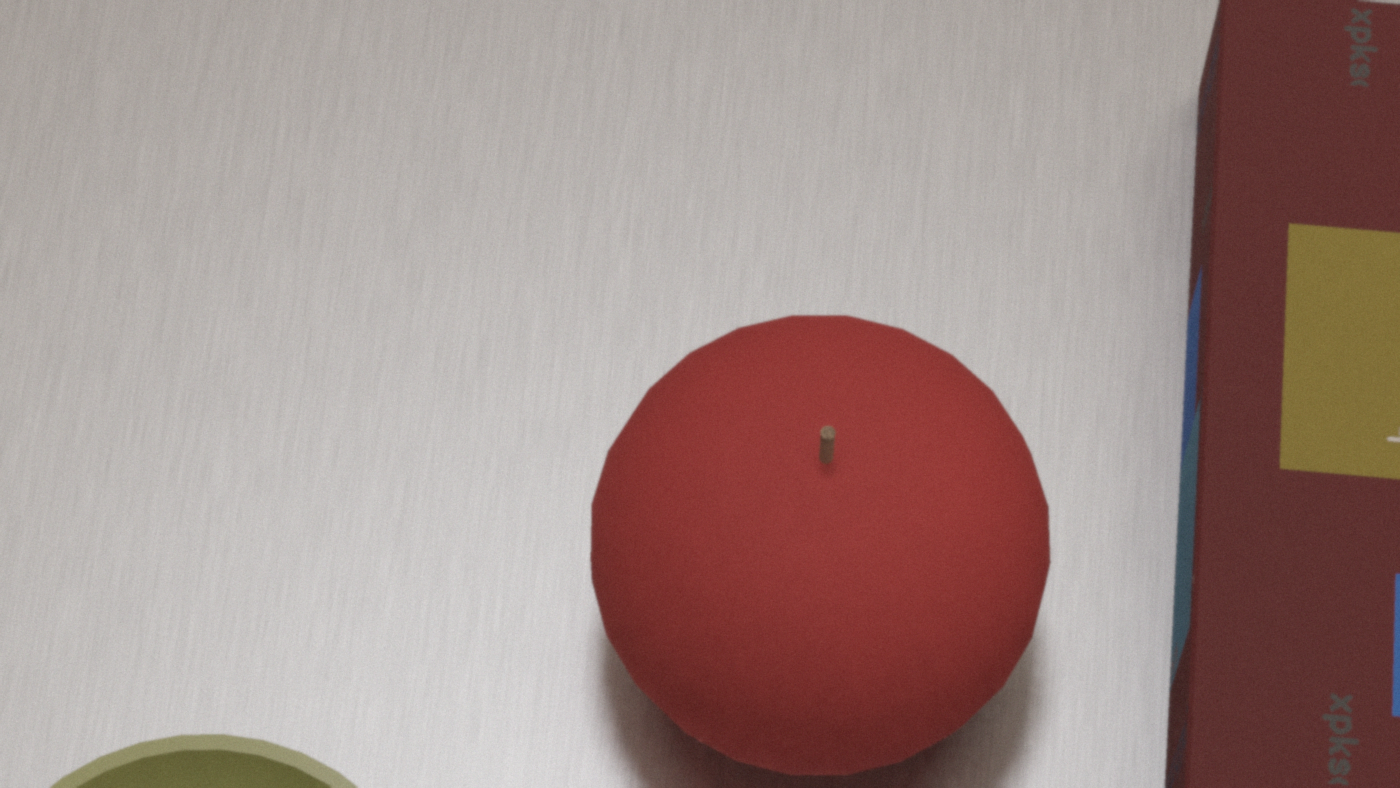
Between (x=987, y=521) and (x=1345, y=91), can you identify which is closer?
(x=987, y=521)

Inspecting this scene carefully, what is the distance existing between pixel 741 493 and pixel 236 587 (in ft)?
0.40

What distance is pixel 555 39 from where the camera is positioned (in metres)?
0.81

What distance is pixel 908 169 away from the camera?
80.1 centimetres

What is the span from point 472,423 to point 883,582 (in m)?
0.12

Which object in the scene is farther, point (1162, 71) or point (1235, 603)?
point (1162, 71)

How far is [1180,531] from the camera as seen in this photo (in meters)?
0.76

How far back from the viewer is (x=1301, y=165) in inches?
29.75

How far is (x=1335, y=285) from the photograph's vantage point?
0.74 metres

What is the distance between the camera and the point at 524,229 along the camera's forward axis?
79.5 centimetres

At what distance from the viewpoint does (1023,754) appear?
74.9cm

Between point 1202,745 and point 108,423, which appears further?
point 108,423

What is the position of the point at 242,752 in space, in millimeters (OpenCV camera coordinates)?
(-82, 64, 724)

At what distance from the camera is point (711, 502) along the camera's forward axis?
27.23 inches

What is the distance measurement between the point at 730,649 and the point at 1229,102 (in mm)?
154

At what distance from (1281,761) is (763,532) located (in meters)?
0.10

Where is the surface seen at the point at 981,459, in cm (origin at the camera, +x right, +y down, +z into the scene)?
(4.9, 1.1, 69.9)

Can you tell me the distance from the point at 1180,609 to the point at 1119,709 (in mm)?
23

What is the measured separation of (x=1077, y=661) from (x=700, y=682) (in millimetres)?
92

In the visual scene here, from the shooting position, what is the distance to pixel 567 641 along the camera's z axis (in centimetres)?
75.8

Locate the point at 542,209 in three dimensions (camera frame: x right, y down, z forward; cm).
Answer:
(-3.1, -3.6, 79.7)
